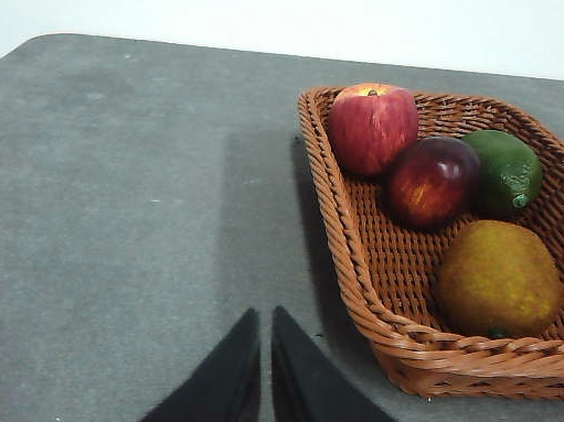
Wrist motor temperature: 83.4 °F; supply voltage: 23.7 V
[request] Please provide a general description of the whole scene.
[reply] A brown wicker basket holding several fruit-like items rests on a grey surface, to the right of the view. The items include red, dark red, green and yellowish-brown ones. The left part of the surface is empty, and dark gripper fingers are visible at the bottom edge.
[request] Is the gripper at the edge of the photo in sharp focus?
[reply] No, the gripper appears blurred.
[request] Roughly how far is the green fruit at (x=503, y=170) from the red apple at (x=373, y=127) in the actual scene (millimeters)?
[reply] 93
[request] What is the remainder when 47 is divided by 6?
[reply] The remainder is 5.
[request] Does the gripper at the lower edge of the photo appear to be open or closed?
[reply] The gripper appears to be almost closed, with only a narrow gap between its fingers.
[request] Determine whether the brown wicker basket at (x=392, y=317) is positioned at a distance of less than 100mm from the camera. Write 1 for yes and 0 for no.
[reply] 0
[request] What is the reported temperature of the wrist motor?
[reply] 83.4 °F
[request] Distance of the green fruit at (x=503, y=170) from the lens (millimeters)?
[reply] 350
